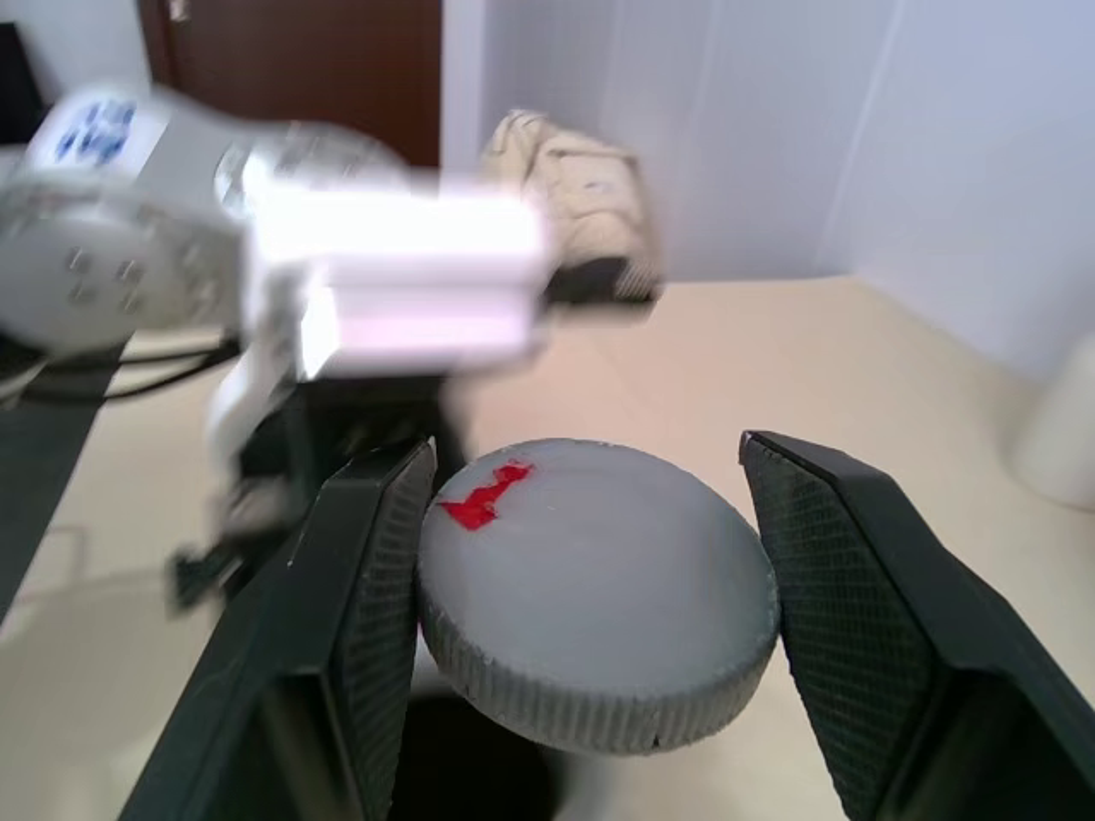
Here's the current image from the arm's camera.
The grey ribbed lid appears at a camera distance of 84mm.
Edge to edge, the grey ribbed lid spans 45mm.
